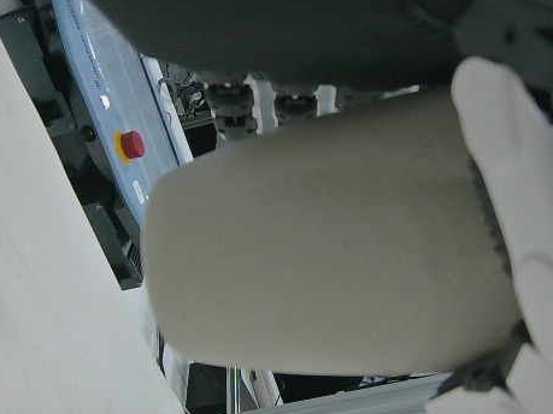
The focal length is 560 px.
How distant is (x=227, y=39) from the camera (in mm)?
90

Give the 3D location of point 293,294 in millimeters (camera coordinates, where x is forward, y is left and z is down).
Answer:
(110, -3, 17)

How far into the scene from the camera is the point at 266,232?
11.3cm

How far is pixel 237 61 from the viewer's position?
0.096 metres

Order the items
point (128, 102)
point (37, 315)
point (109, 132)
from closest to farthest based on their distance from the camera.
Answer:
point (37, 315) → point (109, 132) → point (128, 102)

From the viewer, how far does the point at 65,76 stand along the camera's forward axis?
56.6cm

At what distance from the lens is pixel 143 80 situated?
740 millimetres

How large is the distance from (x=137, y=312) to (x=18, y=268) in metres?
0.339

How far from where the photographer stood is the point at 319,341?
11.1cm

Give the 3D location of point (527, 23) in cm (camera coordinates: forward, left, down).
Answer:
(6.6, -3.0, -2.2)

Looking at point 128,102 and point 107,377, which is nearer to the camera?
point 107,377

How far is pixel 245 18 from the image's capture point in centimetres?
8.5

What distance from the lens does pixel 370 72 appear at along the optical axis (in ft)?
0.323

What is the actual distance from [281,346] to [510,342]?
4.6 cm

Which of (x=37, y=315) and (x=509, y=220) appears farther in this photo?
(x=37, y=315)

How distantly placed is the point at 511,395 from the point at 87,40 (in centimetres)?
57.7

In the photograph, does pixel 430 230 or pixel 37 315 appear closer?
pixel 430 230

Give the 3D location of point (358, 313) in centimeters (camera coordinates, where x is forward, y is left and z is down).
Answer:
(10.5, -1.6, 2.0)

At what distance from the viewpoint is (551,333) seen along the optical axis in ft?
0.253

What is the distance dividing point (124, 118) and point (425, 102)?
566mm

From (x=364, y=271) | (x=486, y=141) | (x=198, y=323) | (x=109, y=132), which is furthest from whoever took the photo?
(x=109, y=132)

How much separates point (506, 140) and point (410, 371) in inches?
2.08

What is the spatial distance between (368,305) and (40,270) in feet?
1.258
